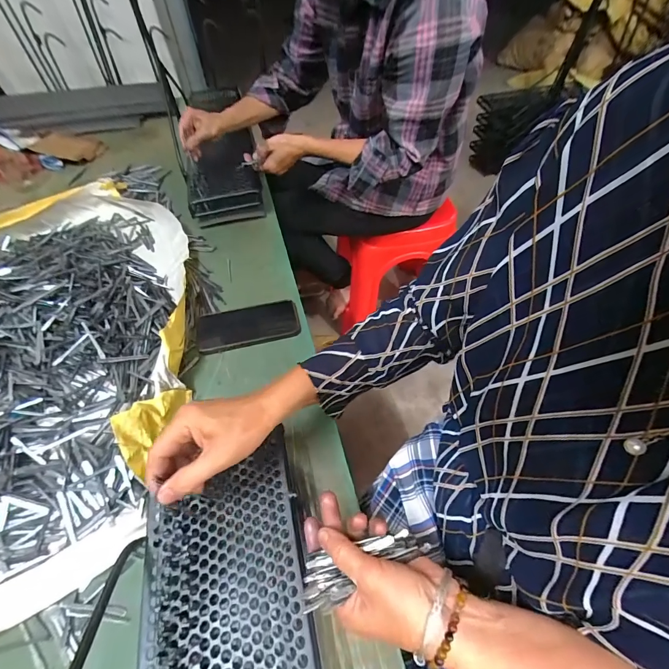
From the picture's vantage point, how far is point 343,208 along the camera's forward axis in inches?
34.48

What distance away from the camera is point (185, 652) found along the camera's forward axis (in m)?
0.288

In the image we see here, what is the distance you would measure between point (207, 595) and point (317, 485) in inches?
6.32

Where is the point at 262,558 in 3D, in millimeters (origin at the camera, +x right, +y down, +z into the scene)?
(-69, 213, 329)

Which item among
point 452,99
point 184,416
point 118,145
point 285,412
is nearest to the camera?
point 184,416

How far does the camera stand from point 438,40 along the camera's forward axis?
0.539 meters

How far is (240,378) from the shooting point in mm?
542

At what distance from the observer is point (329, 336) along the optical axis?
4.403 feet

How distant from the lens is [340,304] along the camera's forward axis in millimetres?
1202

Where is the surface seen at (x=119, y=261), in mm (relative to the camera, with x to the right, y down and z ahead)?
(-420, -143, 675)

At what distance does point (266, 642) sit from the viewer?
290 millimetres

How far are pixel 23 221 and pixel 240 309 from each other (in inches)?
21.86

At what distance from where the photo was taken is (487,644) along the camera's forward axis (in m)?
0.230

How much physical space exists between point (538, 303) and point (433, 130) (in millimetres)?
525

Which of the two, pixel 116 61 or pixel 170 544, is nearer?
pixel 170 544

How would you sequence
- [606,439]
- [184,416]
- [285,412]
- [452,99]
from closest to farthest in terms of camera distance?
1. [606,439]
2. [184,416]
3. [285,412]
4. [452,99]

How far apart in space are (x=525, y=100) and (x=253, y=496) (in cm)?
214.3

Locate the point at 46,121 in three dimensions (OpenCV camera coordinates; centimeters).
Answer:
(-95.9, -71.1, 115.4)

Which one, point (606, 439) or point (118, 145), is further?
point (118, 145)

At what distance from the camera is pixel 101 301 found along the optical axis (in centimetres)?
56.7

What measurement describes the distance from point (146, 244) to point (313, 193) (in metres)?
0.429

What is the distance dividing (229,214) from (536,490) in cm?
72.8
